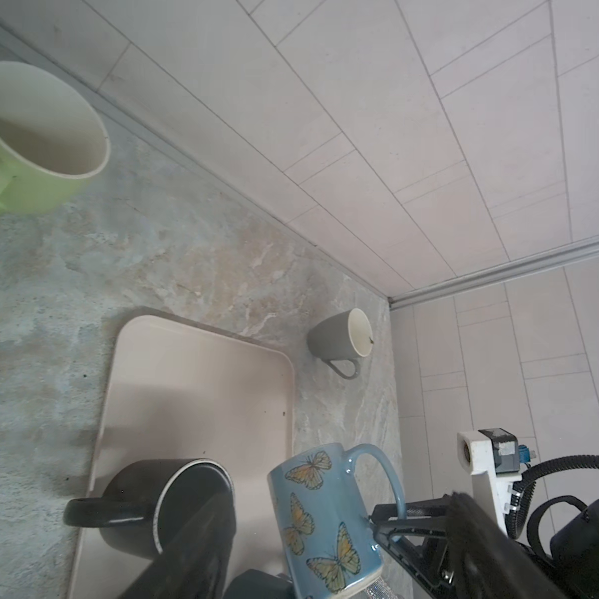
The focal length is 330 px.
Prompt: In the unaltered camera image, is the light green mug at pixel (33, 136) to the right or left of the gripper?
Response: Left

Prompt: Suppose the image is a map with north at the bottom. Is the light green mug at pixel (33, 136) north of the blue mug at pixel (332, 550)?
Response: No

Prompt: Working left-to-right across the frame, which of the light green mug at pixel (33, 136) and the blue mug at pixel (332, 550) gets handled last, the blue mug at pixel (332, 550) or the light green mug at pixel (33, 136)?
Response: The blue mug

